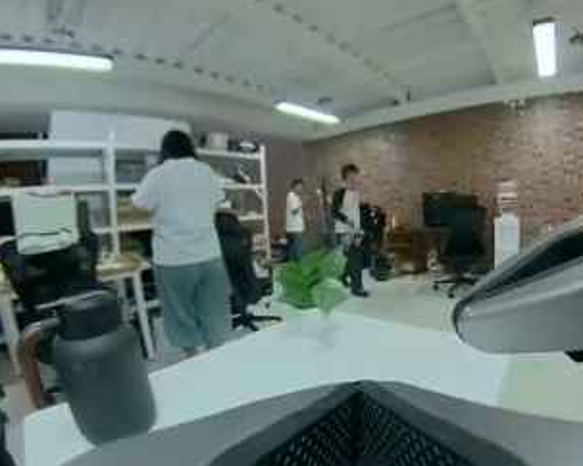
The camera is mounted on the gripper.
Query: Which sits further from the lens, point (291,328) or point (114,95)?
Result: I think point (114,95).
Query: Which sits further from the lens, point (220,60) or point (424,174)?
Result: I think point (424,174).
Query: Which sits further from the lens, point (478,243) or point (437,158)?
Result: I think point (437,158).
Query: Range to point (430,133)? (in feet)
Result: Roughly 12.8 ft.
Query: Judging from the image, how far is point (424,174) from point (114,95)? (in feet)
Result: 14.0 ft or so.
